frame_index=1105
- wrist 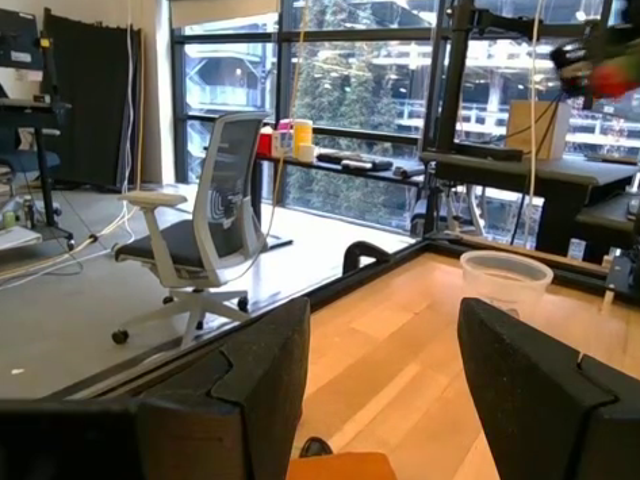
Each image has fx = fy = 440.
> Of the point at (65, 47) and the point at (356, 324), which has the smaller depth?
The point at (356, 324).
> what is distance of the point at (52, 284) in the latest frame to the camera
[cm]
Approximately 251 cm.
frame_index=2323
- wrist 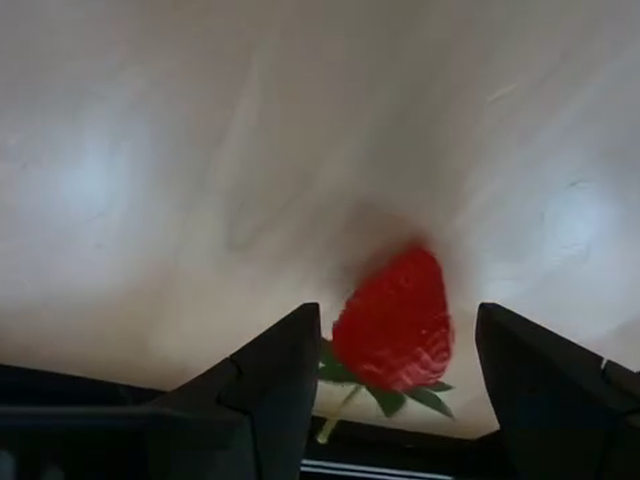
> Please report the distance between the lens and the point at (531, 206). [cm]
Approximately 11 cm.
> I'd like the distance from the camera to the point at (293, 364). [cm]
Approximately 8 cm.
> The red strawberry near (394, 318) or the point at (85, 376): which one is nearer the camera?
The red strawberry near (394, 318).
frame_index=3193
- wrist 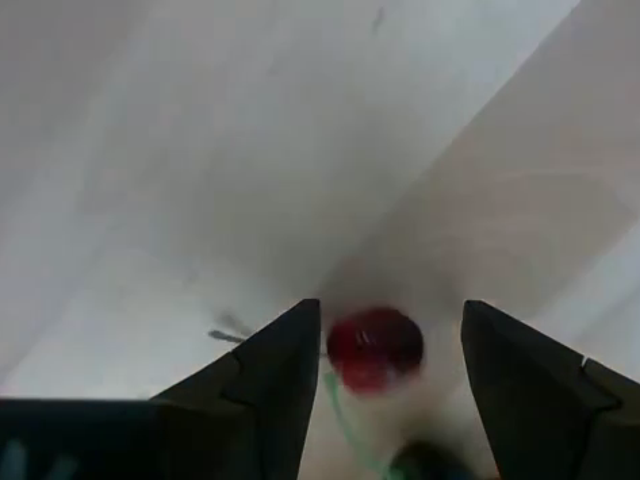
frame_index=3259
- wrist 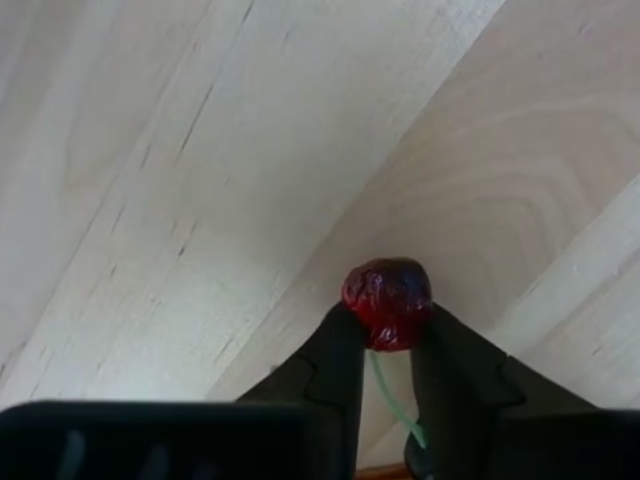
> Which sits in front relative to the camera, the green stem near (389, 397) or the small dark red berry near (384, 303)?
The small dark red berry.
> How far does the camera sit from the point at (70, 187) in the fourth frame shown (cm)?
Approximately 12 cm.
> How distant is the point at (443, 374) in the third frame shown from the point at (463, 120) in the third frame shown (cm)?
Approximately 8 cm.
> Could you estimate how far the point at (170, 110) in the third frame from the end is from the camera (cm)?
Approximately 10 cm.
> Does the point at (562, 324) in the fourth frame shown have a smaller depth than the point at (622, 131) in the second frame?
No.
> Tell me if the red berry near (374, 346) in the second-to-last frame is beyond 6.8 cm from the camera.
Yes.
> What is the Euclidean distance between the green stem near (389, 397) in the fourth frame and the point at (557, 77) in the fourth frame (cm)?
Approximately 10 cm.
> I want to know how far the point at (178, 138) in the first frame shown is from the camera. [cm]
Approximately 459 cm.
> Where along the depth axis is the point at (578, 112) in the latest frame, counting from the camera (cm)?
Approximately 10 cm.
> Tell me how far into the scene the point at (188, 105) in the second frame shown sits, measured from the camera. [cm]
Approximately 10 cm.
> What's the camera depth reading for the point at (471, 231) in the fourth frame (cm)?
Approximately 11 cm.
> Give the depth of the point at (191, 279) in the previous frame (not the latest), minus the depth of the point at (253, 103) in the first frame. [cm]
-402 cm.
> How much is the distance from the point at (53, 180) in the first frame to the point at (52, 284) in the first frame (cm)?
Approximately 188 cm.
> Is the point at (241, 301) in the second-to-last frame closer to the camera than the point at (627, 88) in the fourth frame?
No.
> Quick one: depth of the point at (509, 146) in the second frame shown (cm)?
Approximately 10 cm.
